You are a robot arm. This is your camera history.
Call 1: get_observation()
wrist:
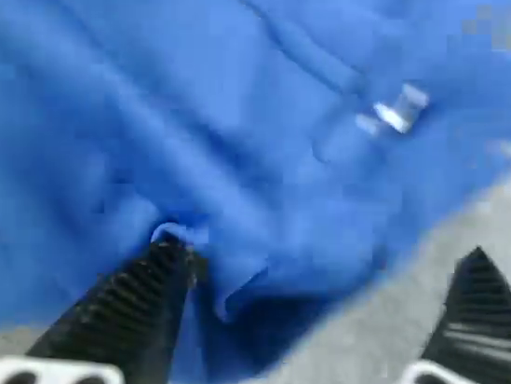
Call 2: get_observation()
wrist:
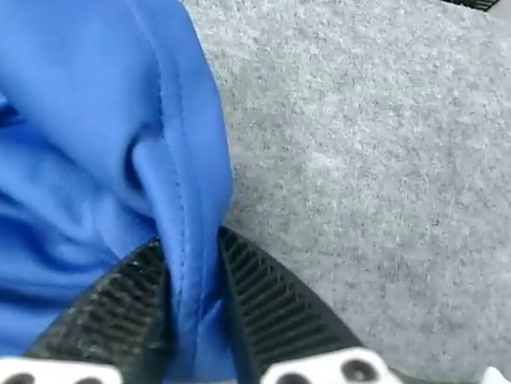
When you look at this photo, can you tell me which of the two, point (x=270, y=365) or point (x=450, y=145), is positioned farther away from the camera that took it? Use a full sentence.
Checking point (x=270, y=365) against point (x=450, y=145), the farther from the camera turns out to be point (x=450, y=145).
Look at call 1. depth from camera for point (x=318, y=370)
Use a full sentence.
In camera coordinates, point (x=318, y=370) has a depth of 8.8 in.
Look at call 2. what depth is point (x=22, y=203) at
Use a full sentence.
From the lens, point (x=22, y=203) is about 5.6 in away.
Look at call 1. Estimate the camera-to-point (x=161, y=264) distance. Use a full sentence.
From where the picture was taken, point (x=161, y=264) is about 4.4 in away.
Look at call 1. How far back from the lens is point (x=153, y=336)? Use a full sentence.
The depth of point (x=153, y=336) is 3.6 in.
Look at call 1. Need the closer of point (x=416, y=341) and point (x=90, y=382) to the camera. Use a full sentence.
Between point (x=416, y=341) and point (x=90, y=382), the one that comes first in depth is point (x=90, y=382).
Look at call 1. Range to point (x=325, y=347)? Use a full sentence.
The camera is separated from point (x=325, y=347) by 8.5 in.
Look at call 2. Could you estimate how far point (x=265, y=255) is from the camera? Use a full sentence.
Point (x=265, y=255) is at a depth of 4.7 in.
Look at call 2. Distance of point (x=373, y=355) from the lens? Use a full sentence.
The camera is separated from point (x=373, y=355) by 3.3 in.
